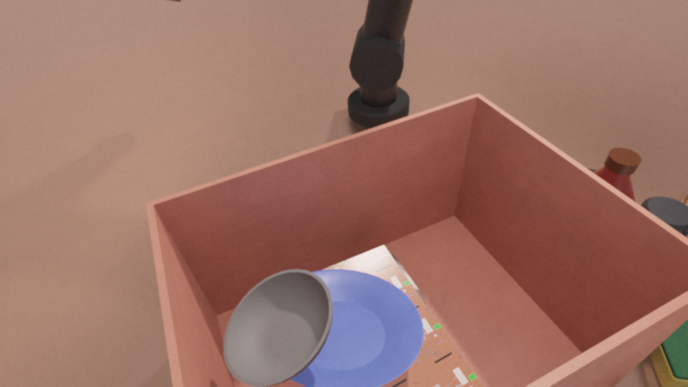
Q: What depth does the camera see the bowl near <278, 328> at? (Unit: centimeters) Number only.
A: 35.5
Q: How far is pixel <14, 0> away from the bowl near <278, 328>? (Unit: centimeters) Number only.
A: 199.9
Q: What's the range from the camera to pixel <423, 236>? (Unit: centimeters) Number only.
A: 61.7
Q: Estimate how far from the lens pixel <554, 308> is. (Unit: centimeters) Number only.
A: 49.4
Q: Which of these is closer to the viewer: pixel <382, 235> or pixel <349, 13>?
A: pixel <382, 235>
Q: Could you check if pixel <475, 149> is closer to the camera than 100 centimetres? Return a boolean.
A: True
